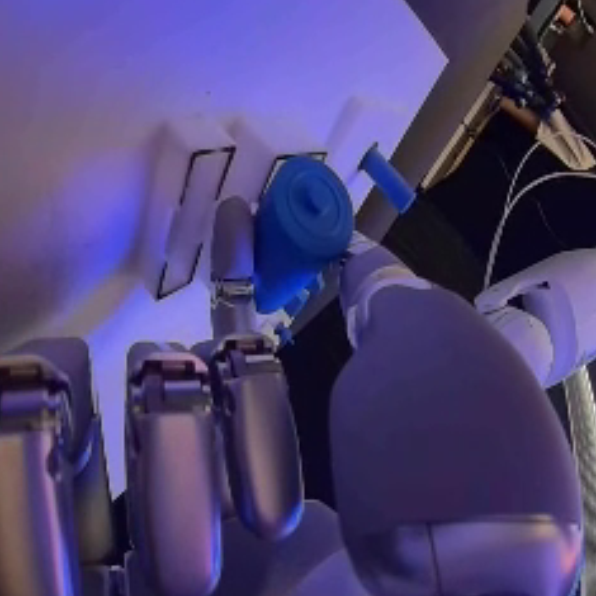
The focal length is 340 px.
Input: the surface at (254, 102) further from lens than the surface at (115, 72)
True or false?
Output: True.
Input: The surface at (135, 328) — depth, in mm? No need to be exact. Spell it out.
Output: One hundred forty-two millimetres.
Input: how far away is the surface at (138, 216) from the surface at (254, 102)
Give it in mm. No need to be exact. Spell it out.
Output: Fifty-one millimetres.
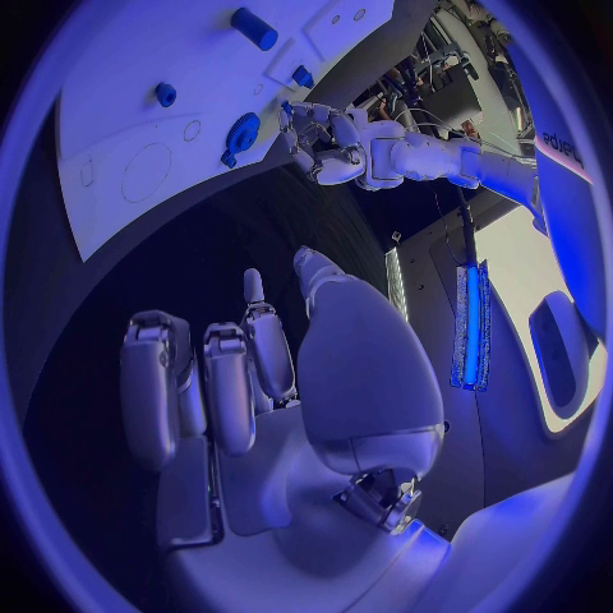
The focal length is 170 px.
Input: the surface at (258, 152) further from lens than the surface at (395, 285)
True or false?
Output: False.
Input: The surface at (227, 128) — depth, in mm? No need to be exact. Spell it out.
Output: One hundred seventy-six millimetres.
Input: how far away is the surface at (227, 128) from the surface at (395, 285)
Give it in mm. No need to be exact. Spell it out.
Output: Three thousand fifty-one millimetres.
